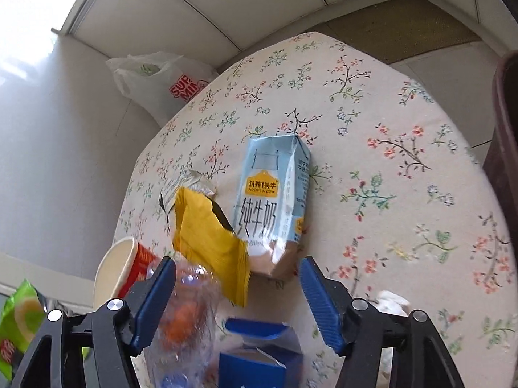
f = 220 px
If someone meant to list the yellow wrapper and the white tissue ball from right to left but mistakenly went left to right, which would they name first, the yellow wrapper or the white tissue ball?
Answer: the yellow wrapper
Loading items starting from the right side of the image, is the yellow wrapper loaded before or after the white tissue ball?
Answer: after
